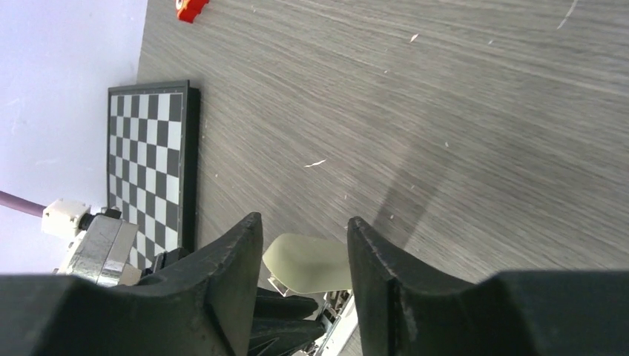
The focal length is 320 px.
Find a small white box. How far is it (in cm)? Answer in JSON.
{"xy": [64, 213], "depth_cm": 17.8}
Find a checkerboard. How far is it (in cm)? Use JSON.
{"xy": [153, 109], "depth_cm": 44.9}
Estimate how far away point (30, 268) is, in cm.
66.6
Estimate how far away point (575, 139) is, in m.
0.16
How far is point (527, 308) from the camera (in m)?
0.03
